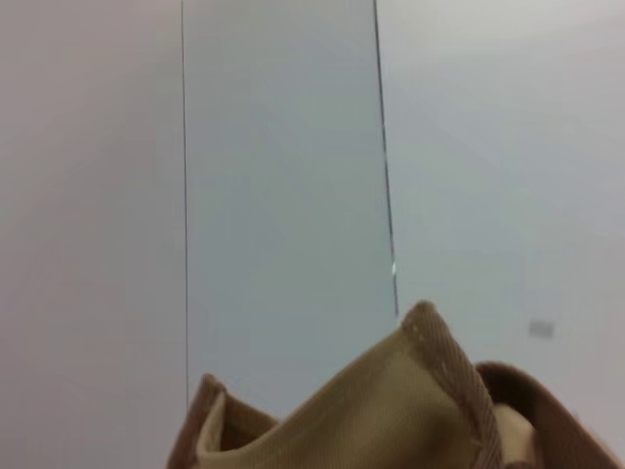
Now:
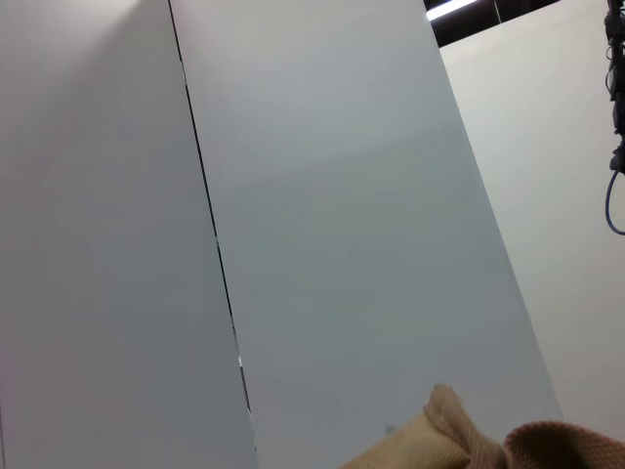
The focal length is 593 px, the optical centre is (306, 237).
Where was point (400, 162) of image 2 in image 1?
[589, 50]
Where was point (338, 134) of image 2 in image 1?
[522, 17]
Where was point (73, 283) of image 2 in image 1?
[250, 138]
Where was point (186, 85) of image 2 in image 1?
out of view
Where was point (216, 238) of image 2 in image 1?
[381, 123]
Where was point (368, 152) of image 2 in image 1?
[554, 38]
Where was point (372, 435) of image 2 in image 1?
[514, 326]
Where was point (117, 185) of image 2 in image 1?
[295, 56]
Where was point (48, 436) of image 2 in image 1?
[221, 260]
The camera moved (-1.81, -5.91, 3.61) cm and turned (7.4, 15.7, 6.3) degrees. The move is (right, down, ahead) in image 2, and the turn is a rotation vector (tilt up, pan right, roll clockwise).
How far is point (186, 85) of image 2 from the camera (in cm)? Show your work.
In image 1: out of view, so can't triangulate
Depth by eye ≈ 100.6 cm
